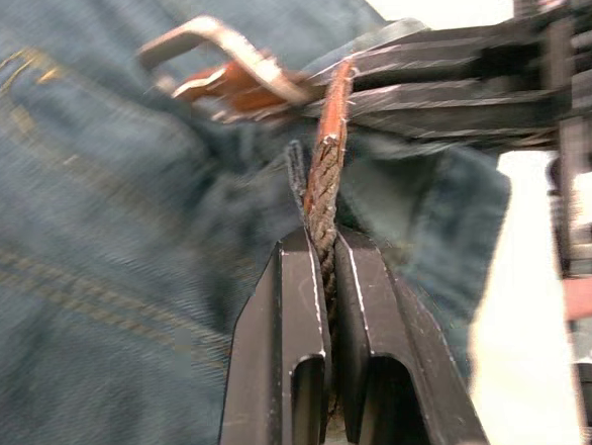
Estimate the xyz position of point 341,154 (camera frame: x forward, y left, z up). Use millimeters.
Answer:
(85, -10, 15)

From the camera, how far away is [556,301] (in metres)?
0.24

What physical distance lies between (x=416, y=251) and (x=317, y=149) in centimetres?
12.0

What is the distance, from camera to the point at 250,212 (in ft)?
0.52

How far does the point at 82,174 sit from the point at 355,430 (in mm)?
118

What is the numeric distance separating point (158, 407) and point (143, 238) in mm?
53

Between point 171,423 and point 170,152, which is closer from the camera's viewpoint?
point 171,423

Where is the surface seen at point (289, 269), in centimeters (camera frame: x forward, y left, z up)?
(7.1, 0.1, -0.8)

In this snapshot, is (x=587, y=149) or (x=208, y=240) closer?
(x=587, y=149)

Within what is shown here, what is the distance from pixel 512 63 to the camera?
108mm

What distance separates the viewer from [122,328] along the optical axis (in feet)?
0.39

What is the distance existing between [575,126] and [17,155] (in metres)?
0.16

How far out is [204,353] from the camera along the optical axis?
128 millimetres

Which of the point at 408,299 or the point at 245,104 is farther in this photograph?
the point at 245,104

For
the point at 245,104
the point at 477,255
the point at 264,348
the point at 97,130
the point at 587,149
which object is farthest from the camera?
the point at 477,255

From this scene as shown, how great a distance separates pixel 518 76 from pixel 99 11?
17.1 centimetres

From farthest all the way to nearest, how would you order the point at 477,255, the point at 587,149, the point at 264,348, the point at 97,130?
the point at 477,255 > the point at 97,130 > the point at 587,149 > the point at 264,348

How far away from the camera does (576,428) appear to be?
0.673 feet

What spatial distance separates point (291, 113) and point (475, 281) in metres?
0.16

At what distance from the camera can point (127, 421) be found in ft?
0.37

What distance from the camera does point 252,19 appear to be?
0.22 meters

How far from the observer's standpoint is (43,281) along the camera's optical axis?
115mm

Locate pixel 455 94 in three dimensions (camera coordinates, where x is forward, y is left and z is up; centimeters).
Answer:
(10.9, -4.4, 3.5)
